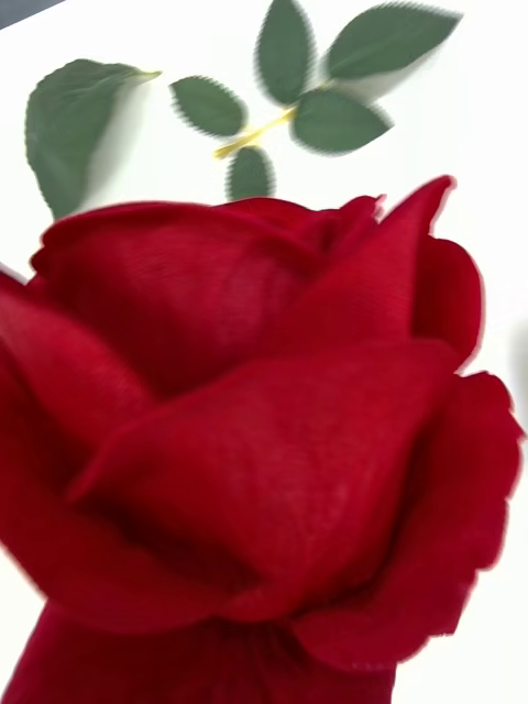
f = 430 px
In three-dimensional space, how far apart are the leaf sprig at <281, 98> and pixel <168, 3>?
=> 8.6 cm.
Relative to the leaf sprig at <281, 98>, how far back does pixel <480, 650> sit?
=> 5.8 cm.
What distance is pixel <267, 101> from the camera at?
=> 25.1 cm.
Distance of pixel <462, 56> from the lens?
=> 23.6 cm.
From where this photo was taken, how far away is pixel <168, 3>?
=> 24.9 cm.
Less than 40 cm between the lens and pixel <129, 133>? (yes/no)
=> Yes.
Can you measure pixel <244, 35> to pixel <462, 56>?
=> 12.3 cm.
